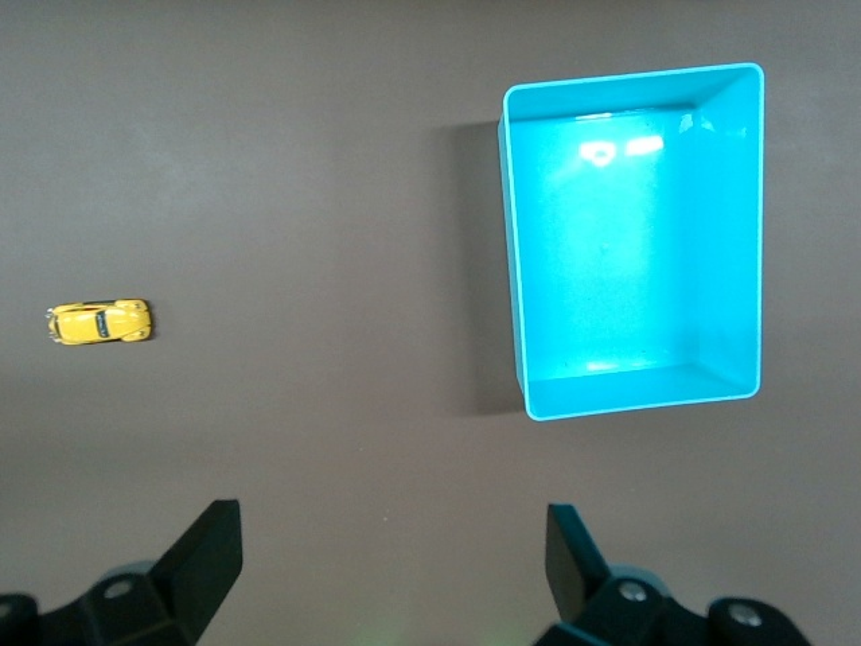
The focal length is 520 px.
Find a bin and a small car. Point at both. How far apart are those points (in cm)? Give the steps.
Bin: at (632, 241), depth ≈ 59.9 cm
Small car: at (98, 323), depth ≈ 56.5 cm
Offset in the image plane ≈ 60.3 cm
Depth offset = 59.9 - 56.5 = 3.4 cm
Total distance = sqrt(offset in the image plane^2 + depth offset^2) = sqrt(60.3^2 + 3.4^2) = 60.4 cm
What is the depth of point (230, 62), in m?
0.55
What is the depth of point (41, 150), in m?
0.56
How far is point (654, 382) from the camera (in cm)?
57.9
